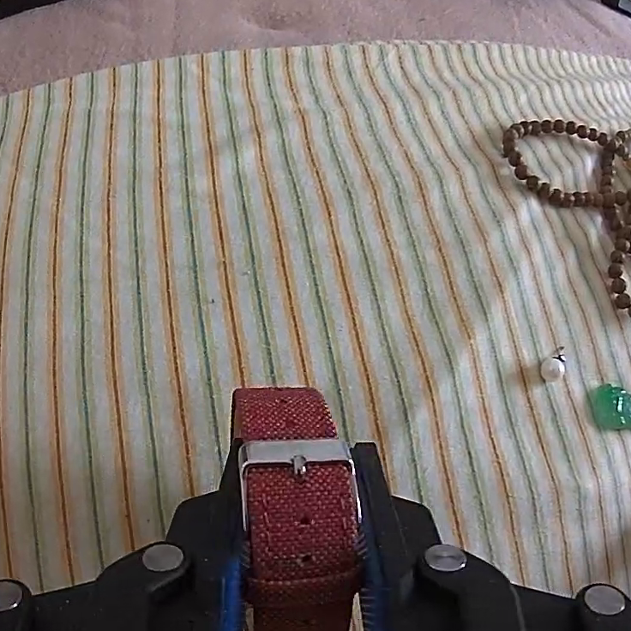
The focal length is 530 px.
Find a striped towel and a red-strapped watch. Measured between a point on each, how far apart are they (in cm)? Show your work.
Striped towel: at (157, 237), depth ≈ 17.1 cm
Red-strapped watch: at (299, 503), depth ≈ 9.2 cm
Difference in the image plane ≈ 7.8 cm
Depth difference = 17.1 − 9.2 = 7.9 cm
Distance = √(difference in the image plane² + depth difference²) = √(7.8² + 7.9²) = 11.1 cm
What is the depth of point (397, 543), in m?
0.085
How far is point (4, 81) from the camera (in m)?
0.198
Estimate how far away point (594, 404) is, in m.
0.170
